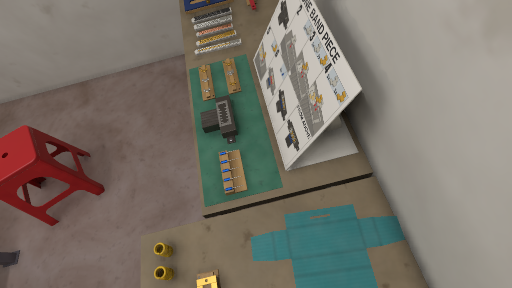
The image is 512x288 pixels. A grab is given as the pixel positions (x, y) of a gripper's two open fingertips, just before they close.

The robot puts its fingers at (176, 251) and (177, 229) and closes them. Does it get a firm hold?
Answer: No

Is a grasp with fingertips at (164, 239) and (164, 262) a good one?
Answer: Yes

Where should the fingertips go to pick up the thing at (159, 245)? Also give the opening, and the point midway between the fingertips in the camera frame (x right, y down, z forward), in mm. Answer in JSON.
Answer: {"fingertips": [[161, 261], [169, 240]], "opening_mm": 47, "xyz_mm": [-210, 247, 632]}

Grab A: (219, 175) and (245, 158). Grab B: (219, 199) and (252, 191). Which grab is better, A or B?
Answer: A

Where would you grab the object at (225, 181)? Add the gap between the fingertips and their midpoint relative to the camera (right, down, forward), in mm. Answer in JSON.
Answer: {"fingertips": [[221, 177], [246, 170]], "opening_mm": 69, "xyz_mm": [-59, 80, 716]}

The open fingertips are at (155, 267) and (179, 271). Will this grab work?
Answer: Yes

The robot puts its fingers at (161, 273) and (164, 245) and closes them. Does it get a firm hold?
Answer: No

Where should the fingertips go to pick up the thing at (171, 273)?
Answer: [[162, 285], [169, 262]]

